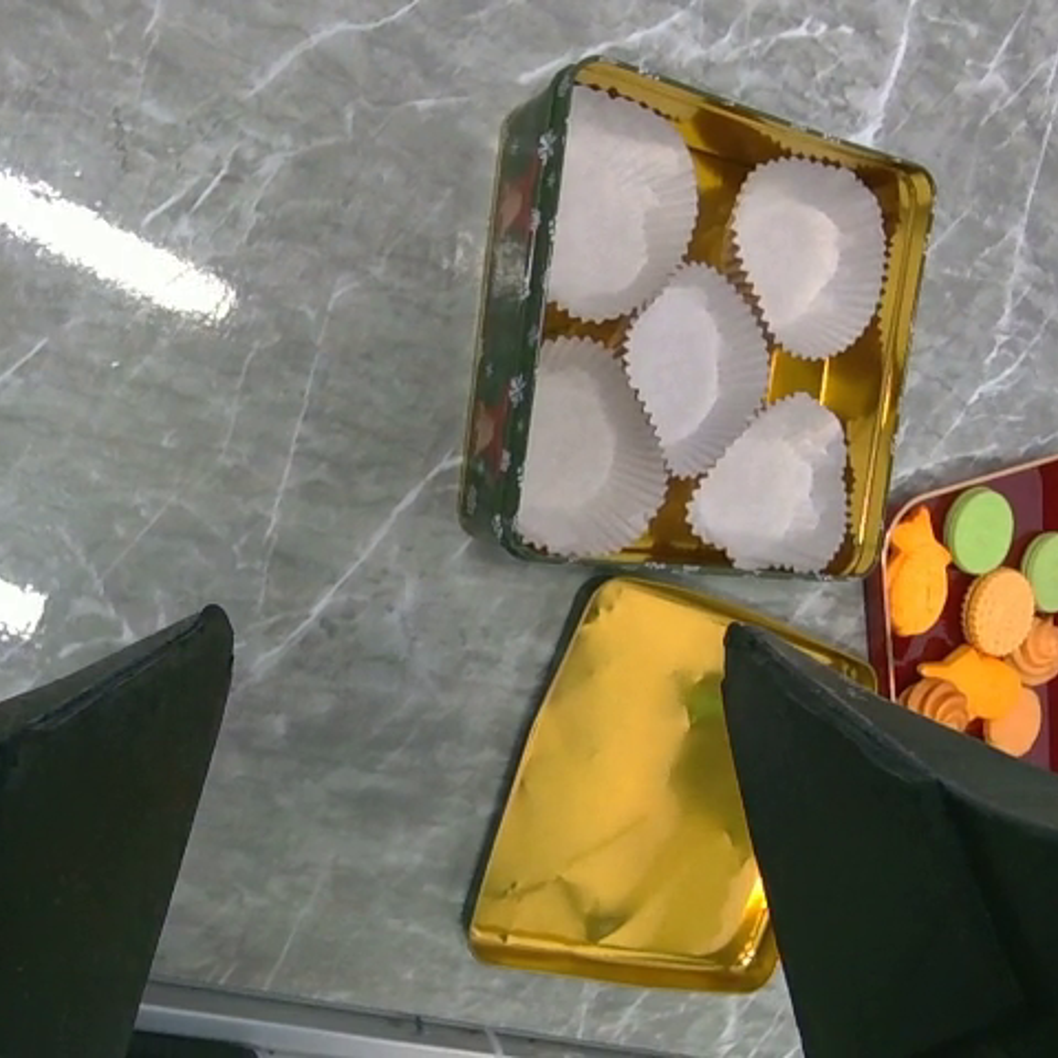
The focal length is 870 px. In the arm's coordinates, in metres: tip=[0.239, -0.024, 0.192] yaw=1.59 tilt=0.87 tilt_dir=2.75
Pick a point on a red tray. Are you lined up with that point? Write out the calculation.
Red tray: pixel (1056, 494)
Going straight down, the gripper lands at: (285, 532)
Gap right in the picture: about 0.414 m
Gap up in the picture: about 0.008 m
Picture right, in the arm's axes = (cos(yaw), sin(yaw)) = (cos(1.59), sin(1.59)) = (-0.019, 1.000)
Picture up, in the arm's axes = (-sin(yaw), cos(yaw)) = (-1.000, -0.019)
Move = gap right * picture right + gap up * picture up = 0.414 * (-0.019, 1.000) + 0.008 * (-1.000, -0.019) = (-0.016, 0.414) m
Target = tip + move = (0.239, -0.024) + (-0.016, 0.414) = (0.223, 0.390) m
Length of the move = sqrt((-0.016)^2 + 0.414^2) = 0.414 m
Lined up (within 0.02 m)? 0.414 >= 0.02, so no
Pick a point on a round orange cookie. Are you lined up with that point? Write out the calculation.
Round orange cookie: pixel (999, 607)
Going straight down, the gripper lands at: (285, 532)
Gap right in the picture: about 0.366 m
Gap up in the picture: about -0.051 m
Picture right, in the arm's axes = (cos(yaw), sin(yaw)) = (cos(1.59), sin(1.59)) = (-0.019, 1.000)
Picture up, in the arm's axes = (-sin(yaw), cos(yaw)) = (-1.000, -0.019)
Move = gap right * picture right + gap up * picture up = 0.366 * (-0.019, 1.000) + (-0.051) * (-1.000, -0.019) = (0.044, 0.367) m
Target = tip + move = (0.239, -0.024) + (0.044, 0.367) = (0.283, 0.343) m
Length of the move = sqrt(0.044^2 + 0.367^2) = 0.370 m
Lined up (within 0.02 m)? 0.370 >= 0.02, so no
